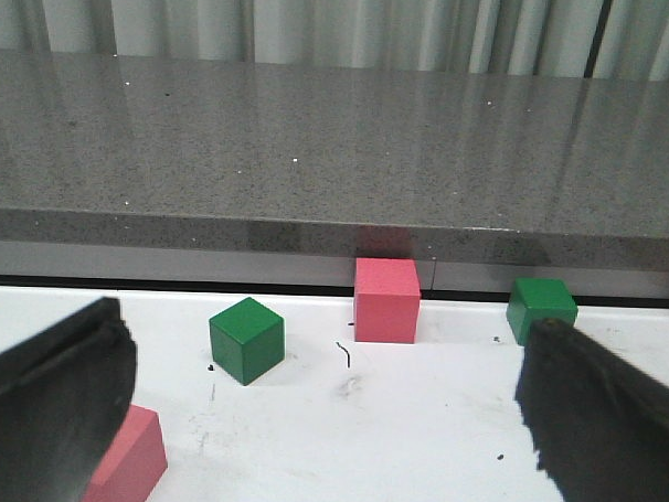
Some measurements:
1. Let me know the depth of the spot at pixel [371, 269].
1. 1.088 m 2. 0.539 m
2
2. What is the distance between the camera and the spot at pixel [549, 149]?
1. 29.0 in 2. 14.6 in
1
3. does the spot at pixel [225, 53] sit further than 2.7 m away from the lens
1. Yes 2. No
2
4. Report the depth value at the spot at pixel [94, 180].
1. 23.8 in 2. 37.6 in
1
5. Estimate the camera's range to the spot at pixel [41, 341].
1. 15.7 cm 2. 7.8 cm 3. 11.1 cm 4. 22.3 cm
2
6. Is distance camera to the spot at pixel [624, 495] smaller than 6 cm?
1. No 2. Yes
1
